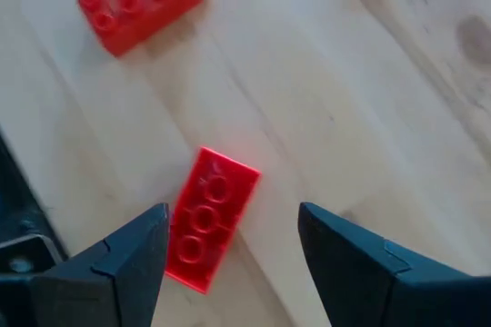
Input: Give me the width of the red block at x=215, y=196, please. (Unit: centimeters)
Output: approximately 3.1 cm
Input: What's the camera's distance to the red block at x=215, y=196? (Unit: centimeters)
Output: approximately 14.2 cm
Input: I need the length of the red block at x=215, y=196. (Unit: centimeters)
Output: approximately 6.3 cm
